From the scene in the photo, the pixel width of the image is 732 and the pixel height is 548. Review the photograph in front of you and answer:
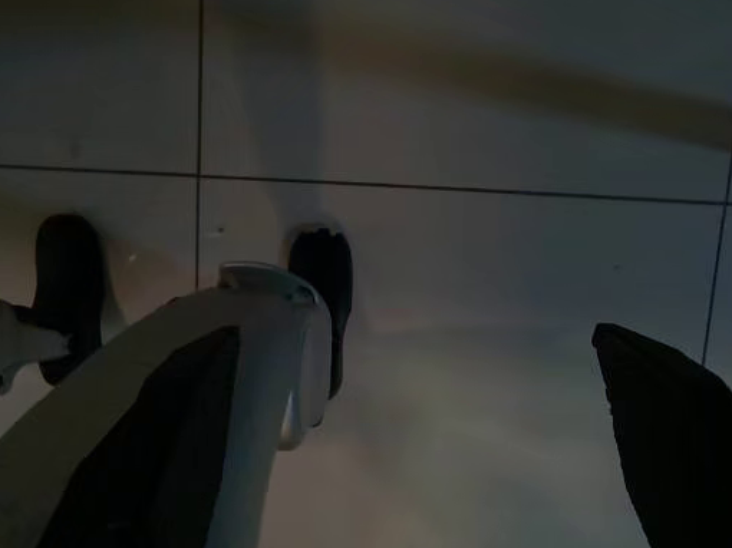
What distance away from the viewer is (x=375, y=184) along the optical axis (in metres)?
0.604

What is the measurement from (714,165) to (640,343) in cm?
60.2

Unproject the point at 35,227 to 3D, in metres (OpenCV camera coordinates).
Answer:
(-0.356, -0.050, 0.615)

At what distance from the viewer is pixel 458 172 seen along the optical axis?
0.599 m

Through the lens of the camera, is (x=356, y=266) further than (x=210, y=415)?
Yes

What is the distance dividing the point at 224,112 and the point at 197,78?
0.046 meters

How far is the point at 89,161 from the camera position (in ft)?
2.002

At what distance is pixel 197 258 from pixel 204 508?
0.548m

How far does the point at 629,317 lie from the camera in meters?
0.605

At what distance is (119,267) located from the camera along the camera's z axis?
2.000ft

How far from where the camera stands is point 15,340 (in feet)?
1.587

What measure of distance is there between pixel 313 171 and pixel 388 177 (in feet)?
0.255

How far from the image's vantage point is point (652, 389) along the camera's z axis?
92mm

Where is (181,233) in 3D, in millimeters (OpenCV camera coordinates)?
(-194, -43, 607)

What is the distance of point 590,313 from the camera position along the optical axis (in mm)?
605

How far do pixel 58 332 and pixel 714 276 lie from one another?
0.675 meters

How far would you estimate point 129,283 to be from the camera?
0.610m

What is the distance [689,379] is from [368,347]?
52.8cm

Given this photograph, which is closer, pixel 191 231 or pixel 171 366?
pixel 171 366

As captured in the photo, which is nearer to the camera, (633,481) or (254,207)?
(633,481)

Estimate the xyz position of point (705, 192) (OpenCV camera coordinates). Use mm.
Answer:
(352, -84, 600)
